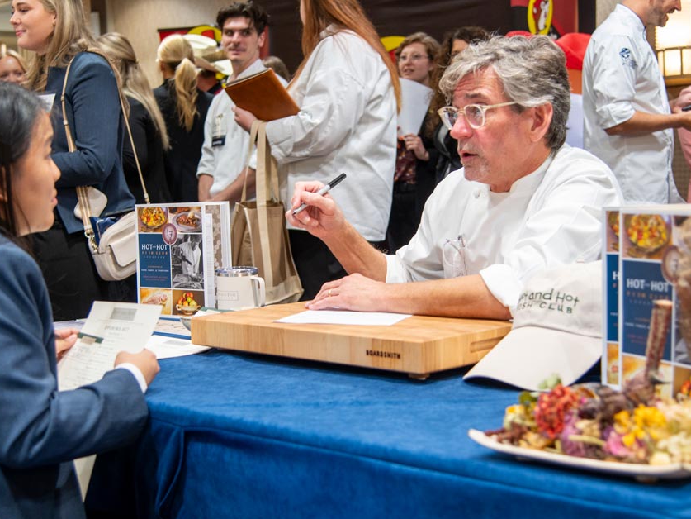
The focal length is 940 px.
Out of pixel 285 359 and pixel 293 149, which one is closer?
pixel 285 359

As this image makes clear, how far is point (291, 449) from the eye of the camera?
116 cm

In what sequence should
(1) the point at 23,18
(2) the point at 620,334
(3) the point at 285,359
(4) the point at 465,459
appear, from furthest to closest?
(1) the point at 23,18, (3) the point at 285,359, (2) the point at 620,334, (4) the point at 465,459

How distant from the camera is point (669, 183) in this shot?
3.66m

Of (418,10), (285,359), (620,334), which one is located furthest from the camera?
(418,10)

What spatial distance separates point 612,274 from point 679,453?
0.40 metres

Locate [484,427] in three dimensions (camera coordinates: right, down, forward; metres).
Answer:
(0.17, 0.21, 1.16)

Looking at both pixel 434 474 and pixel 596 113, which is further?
pixel 596 113

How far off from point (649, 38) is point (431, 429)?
5.20 m

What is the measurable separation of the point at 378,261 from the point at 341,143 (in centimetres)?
96

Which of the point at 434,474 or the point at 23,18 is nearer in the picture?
the point at 434,474

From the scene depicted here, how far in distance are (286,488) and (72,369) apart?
502mm

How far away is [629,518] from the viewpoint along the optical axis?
0.88m

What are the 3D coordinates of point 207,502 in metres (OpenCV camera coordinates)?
(-0.19, 0.34, 1.29)

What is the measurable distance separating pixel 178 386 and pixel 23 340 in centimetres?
37

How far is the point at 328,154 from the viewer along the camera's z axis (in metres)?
3.09

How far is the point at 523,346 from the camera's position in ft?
4.55

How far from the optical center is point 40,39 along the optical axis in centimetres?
267

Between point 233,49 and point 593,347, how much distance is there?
2.83 meters

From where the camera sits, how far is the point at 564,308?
1.40 m

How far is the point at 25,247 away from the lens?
1.25 meters

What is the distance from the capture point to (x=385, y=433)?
113cm

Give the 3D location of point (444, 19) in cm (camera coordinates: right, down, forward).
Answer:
(59, -145, 574)
